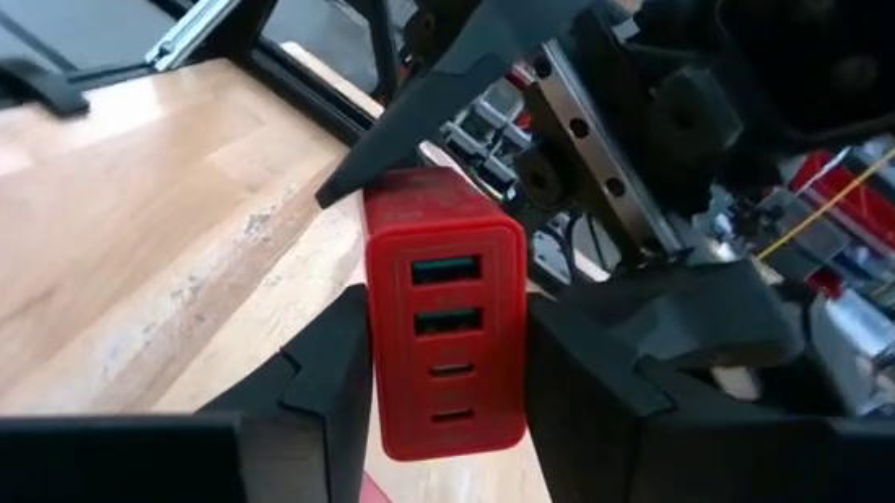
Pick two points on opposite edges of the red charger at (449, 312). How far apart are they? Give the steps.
True span ≈ 2.6 cm
Edge pixels: (371, 315), (524, 310)
Span in the image = √((524 − 371)² + (315 − 310)²) = 153 px
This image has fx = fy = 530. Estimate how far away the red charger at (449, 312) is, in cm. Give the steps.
Distance = focal length × true span / span in the image = 530 × 2.6 / 153 = 9.0 cm
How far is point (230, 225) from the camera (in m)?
0.35
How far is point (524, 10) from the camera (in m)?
0.12
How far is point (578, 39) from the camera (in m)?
0.14
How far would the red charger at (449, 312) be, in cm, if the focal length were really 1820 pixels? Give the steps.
Distance = focal length × true span / span in the image = 1820 × 2.6 / 153 = 30.9 cm
